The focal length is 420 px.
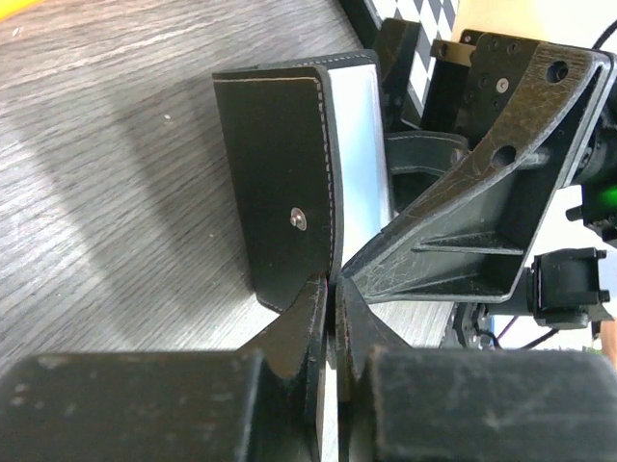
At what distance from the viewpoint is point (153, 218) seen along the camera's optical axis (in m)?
0.17

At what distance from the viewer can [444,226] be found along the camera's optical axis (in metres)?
0.16

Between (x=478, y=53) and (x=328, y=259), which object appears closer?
(x=328, y=259)

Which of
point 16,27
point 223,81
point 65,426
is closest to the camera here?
point 65,426

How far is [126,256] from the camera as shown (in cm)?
15.6

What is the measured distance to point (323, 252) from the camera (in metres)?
0.15

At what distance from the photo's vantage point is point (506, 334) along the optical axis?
53.3 centimetres

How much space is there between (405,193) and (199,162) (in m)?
0.11

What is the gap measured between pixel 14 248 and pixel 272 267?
0.09m

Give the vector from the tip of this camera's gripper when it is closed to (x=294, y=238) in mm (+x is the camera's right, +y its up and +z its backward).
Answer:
(-12, 16, -16)

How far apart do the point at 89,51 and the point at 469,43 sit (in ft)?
0.52

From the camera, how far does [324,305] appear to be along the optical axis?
11.6cm

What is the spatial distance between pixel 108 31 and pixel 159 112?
0.106 feet

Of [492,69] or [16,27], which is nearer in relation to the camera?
[16,27]

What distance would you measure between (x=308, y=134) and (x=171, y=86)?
0.07 metres

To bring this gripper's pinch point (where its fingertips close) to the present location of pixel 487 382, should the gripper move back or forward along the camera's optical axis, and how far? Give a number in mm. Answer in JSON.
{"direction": "back", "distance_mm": 118}

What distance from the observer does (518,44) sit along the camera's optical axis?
0.523 feet

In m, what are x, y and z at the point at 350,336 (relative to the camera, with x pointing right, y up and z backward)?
(0.009, -0.023, -0.088)

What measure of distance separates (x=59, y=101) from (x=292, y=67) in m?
0.08

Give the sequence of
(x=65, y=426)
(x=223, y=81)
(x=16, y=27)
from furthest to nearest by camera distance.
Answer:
1. (x=223, y=81)
2. (x=16, y=27)
3. (x=65, y=426)

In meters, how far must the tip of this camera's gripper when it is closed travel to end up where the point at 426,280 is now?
0.05

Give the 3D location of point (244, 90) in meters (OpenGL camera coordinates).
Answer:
(-0.024, 0.053, -0.158)

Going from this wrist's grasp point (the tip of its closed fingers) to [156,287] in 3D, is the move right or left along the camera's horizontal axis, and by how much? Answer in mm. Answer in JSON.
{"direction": "left", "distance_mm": 66}

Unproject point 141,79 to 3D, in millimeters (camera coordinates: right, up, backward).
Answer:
(-64, 59, -165)

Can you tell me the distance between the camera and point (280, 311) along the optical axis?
195 mm

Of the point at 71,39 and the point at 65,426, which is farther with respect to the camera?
the point at 71,39

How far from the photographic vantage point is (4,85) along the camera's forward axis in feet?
0.42
